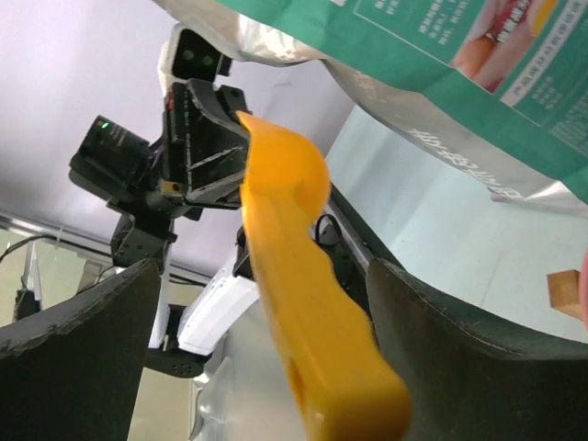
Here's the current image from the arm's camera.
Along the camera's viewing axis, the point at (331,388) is 8.1 centimetres out.
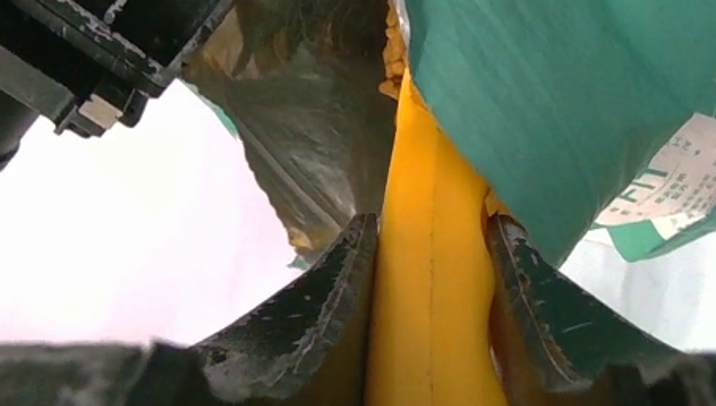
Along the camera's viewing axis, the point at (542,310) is 9.1 centimetres out.
